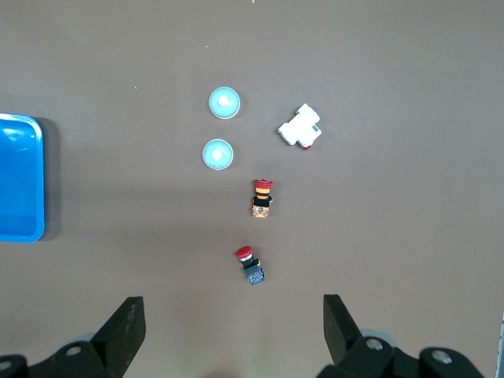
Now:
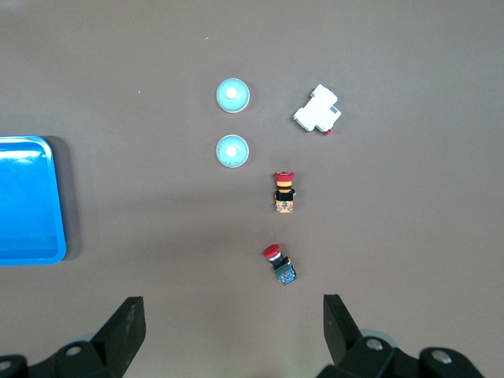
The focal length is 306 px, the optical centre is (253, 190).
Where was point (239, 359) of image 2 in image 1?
[201, 352]
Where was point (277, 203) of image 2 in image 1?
[254, 208]
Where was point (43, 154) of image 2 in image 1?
[33, 134]
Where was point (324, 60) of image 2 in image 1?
[312, 82]
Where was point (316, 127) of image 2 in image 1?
[297, 142]
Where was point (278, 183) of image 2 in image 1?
[257, 189]
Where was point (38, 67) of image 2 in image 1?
[38, 50]
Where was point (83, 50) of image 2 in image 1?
[86, 41]
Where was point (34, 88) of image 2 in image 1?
[31, 70]
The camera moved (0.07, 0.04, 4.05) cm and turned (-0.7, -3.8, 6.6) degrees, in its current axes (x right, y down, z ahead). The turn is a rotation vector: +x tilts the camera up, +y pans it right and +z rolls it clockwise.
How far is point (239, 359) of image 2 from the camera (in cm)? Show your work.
Same point in image 1: (201, 352)
Lens distortion: small
Without the rotation = (201, 352) rotated by (0.7, 3.8, -6.6) degrees = (240, 350)
Shift in y = 350 - 359 = -9 px, too small to triangulate
Estimated depth ≈ 68.0 cm
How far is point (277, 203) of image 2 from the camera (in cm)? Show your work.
Same point in image 1: (254, 208)
Lens distortion: small
Without the rotation = (254, 208) rotated by (0.7, 3.8, -6.6) degrees = (276, 203)
Shift in x = 276 - 277 = -1 px, too small to triangulate
Estimated depth ≈ 59.4 cm
